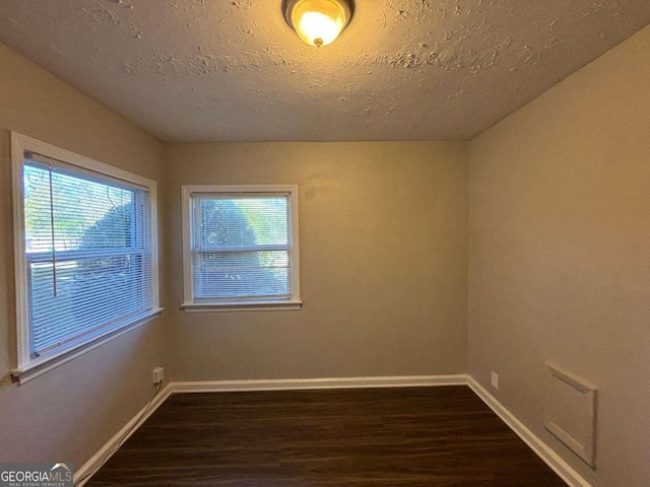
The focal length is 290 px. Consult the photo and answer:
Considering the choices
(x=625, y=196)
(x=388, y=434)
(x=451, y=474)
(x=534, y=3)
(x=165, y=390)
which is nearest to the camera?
(x=534, y=3)

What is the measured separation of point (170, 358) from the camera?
2.76 meters

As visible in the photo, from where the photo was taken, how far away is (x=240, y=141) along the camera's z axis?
2697mm

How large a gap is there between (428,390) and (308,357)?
1192 millimetres

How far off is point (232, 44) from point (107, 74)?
2.65 ft

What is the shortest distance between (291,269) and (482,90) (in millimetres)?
2042

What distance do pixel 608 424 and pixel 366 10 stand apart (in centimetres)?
230

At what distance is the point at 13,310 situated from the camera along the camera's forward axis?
1363 mm

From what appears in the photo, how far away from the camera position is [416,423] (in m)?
2.25

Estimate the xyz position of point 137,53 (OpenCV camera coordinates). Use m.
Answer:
(-0.91, -0.93, 1.39)

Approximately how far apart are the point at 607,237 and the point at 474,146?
1511 mm

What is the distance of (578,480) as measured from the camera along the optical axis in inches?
64.8

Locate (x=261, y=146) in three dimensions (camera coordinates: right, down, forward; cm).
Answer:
(-60, -92, 272)

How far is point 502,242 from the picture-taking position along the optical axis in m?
2.31

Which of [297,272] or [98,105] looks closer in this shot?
[98,105]

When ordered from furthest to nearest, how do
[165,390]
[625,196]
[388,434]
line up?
[165,390], [388,434], [625,196]

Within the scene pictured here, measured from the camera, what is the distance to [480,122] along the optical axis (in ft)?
7.59

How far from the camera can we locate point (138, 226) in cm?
240

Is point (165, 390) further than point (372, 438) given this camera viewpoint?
Yes

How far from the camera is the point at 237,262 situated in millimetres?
2773

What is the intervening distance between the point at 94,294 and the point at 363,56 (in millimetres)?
2178

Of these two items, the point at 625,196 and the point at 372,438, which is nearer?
the point at 625,196

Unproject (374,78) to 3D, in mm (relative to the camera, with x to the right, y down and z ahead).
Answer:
(282, -945, 1633)
